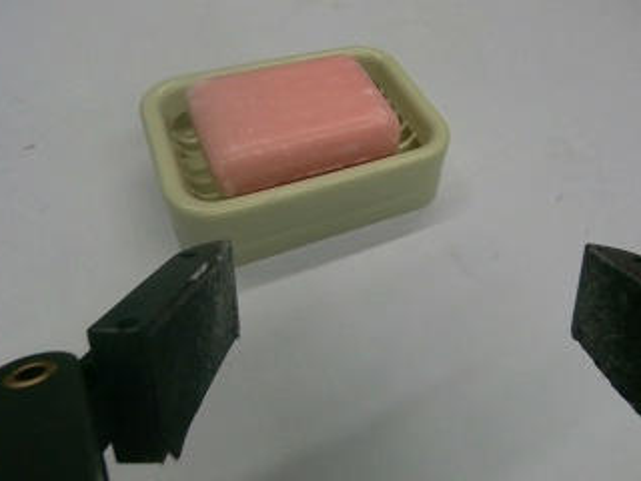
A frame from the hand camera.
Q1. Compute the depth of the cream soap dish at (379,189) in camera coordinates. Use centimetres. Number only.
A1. 18.0

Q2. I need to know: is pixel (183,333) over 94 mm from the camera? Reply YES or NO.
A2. NO.

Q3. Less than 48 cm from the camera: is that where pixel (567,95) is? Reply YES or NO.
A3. YES.

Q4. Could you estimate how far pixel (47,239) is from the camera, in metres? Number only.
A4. 0.189

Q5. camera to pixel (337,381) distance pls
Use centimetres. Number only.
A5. 15.6

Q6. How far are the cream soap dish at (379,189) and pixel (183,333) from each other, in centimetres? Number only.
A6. 12.1

